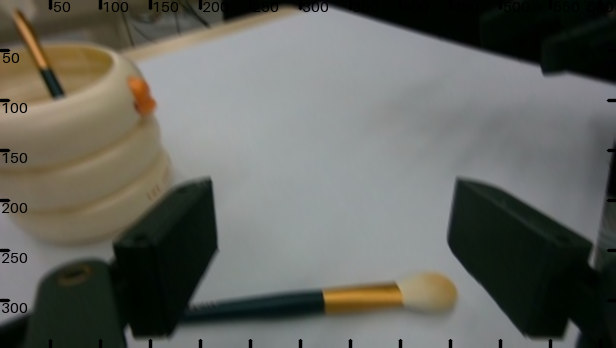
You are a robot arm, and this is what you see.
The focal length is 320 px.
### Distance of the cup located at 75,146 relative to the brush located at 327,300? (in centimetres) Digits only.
15.8

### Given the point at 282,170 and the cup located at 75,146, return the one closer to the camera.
cup located at 75,146

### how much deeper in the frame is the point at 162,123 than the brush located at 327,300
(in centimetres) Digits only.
13.2

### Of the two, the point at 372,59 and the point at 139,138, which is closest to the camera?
point at 139,138

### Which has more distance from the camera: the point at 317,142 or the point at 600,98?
point at 600,98

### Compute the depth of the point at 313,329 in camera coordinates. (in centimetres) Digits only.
17.8

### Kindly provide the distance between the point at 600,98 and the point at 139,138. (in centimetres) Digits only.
54.7

